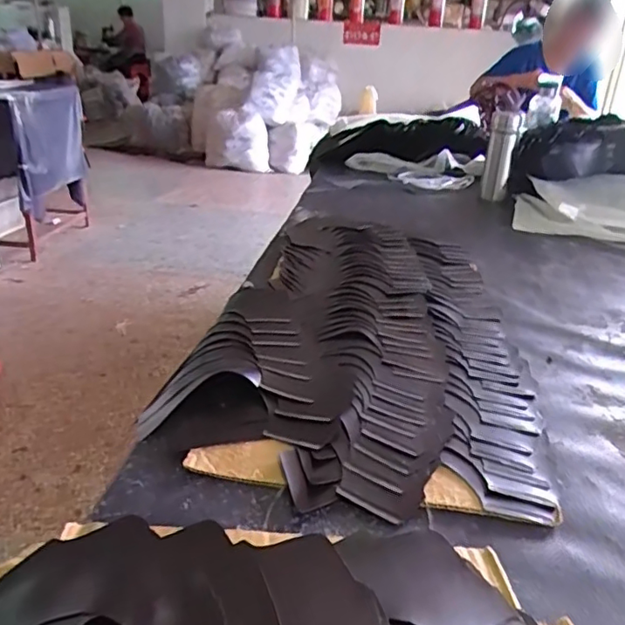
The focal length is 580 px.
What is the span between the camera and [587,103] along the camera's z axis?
7.996ft

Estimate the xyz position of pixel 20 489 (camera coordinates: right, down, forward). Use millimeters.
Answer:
(-703, 425, 1392)

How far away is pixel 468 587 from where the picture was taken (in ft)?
1.137

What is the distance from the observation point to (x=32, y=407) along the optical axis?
1786mm

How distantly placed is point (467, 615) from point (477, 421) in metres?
0.210

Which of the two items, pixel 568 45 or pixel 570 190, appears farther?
pixel 568 45

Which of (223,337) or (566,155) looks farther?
(566,155)

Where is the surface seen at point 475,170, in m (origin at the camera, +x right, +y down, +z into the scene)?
(0.401, -0.349, 1.423)

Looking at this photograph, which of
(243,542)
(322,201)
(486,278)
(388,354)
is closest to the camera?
(243,542)

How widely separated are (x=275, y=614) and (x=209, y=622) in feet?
0.115

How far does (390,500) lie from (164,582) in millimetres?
170

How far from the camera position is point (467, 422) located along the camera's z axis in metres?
0.508

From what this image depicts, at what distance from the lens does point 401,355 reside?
605 mm

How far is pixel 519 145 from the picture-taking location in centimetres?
124.7

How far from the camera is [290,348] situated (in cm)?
59.7

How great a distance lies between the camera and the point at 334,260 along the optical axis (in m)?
0.858

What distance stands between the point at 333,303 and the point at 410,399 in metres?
0.214

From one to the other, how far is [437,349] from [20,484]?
4.006 feet

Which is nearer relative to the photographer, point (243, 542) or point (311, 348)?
point (243, 542)

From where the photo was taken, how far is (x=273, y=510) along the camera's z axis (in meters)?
0.411

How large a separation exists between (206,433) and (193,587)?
0.155 metres

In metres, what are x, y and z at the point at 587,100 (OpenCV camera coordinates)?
(1.153, -0.887, 2.422)

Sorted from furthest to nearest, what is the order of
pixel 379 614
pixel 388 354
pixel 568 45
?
pixel 568 45 > pixel 388 354 > pixel 379 614
